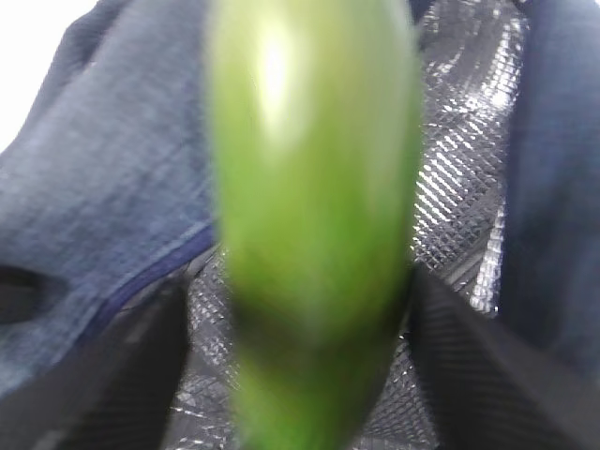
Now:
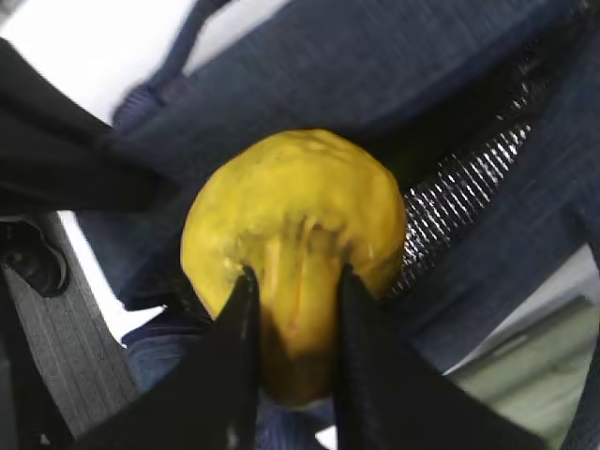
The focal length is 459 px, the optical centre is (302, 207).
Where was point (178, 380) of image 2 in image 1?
on the gripper
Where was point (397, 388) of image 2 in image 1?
on the gripper
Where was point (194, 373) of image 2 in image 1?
on the gripper
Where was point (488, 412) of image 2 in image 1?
on the gripper
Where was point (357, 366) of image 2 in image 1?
on the gripper
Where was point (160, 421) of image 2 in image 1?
on the gripper
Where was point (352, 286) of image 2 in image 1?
on the gripper
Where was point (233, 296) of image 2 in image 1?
on the gripper
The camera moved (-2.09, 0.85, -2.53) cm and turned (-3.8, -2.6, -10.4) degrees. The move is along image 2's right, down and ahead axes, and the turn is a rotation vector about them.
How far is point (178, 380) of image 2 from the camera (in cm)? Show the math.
Same point in image 1: it moves with the camera, so can't triangulate
Depth by eye ≈ 7.4 cm
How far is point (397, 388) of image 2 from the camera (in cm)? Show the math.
Same point in image 1: it moves with the camera, so can't triangulate
Depth by eye ≈ 7.0 cm
